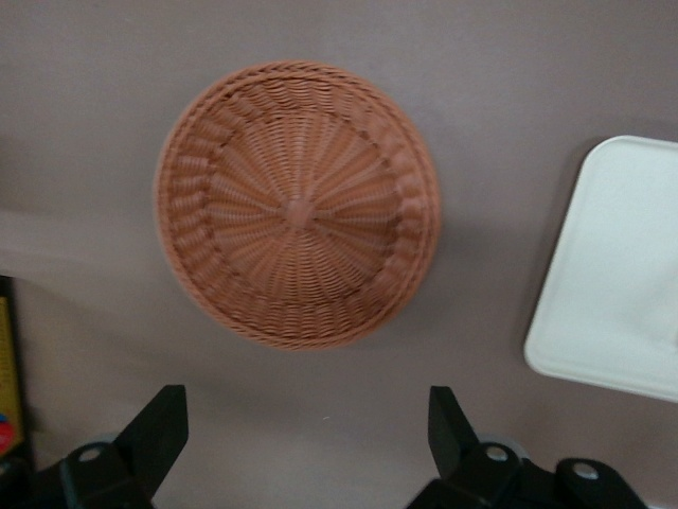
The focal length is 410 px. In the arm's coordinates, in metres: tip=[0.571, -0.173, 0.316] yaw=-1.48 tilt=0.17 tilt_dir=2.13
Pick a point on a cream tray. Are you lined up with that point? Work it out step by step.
Cream tray: pixel (624, 266)
Going straight down, the gripper lands at: (369, 242)
Error right in the image ≈ 0.270 m
Error up in the image ≈ -0.024 m
Image right, in the arm's axes = (cos(yaw), sin(yaw)) = (cos(-1.48), sin(-1.48)) = (0.091, -0.996)
Image up, in the arm's axes = (-sin(yaw), cos(yaw)) = (0.996, 0.091)
Move = error right · image right + error up · image up = 0.270 · (0.091, -0.996) + (-0.024) · (0.996, 0.091) = (0.001, -0.271) m
New position = tip + move = (0.571, -0.173) + (0.001, -0.271) = (0.572, -0.444) m
Distance to move = √(0.001² + (-0.271)²) = 0.271 m
Lined up (within 0.02 m)? 0.271 ≥ 0.02, so no
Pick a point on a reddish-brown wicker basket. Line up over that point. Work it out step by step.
Reddish-brown wicker basket: pixel (298, 203)
Going straight down, the gripper lands at: (369, 242)
Error right in the image ≈ -0.078 m
Error up in the image ≈ 0.043 m
Image right, in the arm's axes = (cos(yaw), sin(yaw)) = (cos(-1.48), sin(-1.48)) = (0.091, -0.996)
Image up, in the arm's axes = (-sin(yaw), cos(yaw)) = (0.996, 0.091)
Move = error right · image right + error up · image up = -0.078 · (0.091, -0.996) + 0.043 · (0.996, 0.091) = (0.036, 0.082) m
New position = tip + move = (0.571, -0.173) + (0.036, 0.082) = (0.607, -0.091) m
Distance to move = √(0.036² + 0.082²) = 0.090 m
Lined up to begin with (within 0.02 m)? 0.090 ≥ 0.02, so no
